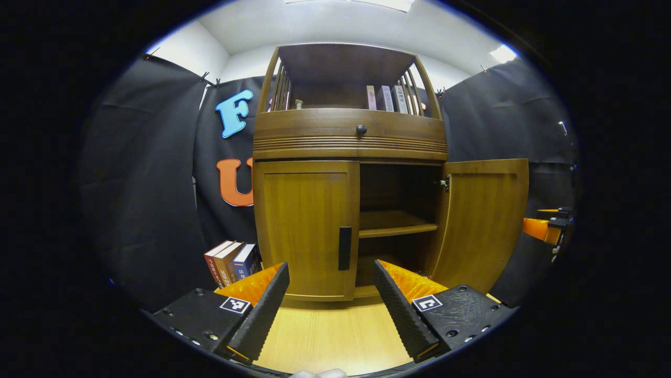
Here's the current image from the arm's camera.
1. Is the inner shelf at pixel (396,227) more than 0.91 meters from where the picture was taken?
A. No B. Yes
A. No
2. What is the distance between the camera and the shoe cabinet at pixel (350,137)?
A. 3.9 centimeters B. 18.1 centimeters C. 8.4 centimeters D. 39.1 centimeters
D. 39.1 centimeters
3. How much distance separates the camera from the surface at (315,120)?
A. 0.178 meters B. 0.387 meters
B. 0.387 meters
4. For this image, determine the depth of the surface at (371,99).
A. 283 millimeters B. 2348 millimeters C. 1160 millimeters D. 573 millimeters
D. 573 millimeters
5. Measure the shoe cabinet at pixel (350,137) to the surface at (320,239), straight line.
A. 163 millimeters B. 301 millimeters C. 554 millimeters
B. 301 millimeters
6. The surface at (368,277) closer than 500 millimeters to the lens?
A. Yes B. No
B. No
